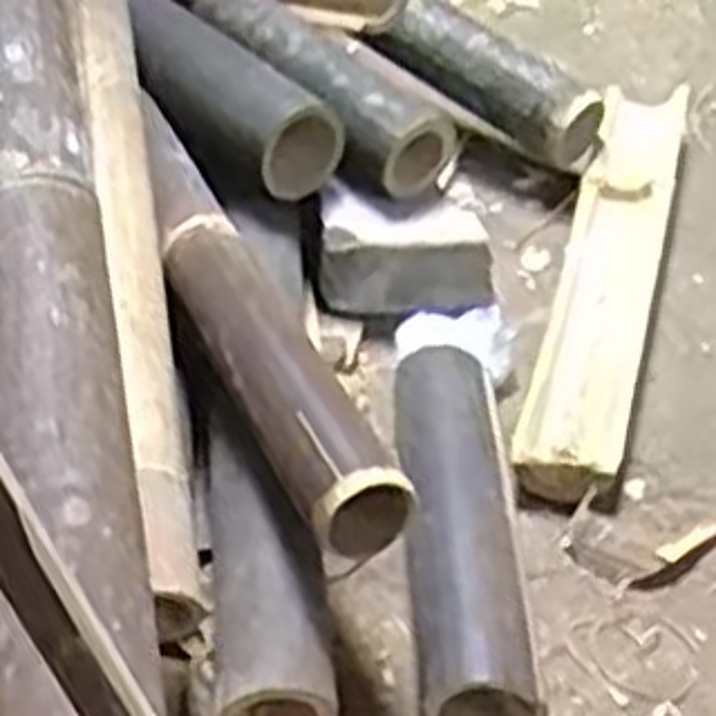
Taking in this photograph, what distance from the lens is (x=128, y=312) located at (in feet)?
2.776

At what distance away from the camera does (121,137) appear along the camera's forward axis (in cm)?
95.4

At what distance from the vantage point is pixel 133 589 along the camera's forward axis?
0.677 m

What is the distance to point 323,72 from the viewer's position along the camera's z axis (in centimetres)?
106.6

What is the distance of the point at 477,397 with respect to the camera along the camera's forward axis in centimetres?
93.2

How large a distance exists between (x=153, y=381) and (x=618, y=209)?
43.5cm

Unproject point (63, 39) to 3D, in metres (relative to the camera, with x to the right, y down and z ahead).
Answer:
(-0.193, -0.209, 0.950)

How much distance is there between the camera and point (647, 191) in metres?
1.139

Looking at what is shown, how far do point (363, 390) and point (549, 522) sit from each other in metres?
0.165

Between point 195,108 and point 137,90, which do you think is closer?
point 137,90

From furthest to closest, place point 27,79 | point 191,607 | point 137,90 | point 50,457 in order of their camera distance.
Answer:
point 137,90 → point 27,79 → point 191,607 → point 50,457

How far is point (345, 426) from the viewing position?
79.7 centimetres

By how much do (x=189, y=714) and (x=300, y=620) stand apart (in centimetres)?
8.9

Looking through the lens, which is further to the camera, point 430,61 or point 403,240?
point 430,61

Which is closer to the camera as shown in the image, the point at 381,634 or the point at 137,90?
the point at 381,634

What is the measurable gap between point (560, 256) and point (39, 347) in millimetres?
488

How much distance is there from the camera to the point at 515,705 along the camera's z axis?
0.762m

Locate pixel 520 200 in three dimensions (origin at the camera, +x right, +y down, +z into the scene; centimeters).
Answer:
(12.5, -12.2, 116.2)

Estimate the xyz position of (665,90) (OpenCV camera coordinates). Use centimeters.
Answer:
(25.3, -22.1, 125.3)

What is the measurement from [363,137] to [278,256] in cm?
10.0

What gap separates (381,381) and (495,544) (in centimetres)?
21.3

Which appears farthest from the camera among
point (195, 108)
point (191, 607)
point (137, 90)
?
point (195, 108)

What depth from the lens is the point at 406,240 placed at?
40.06 inches
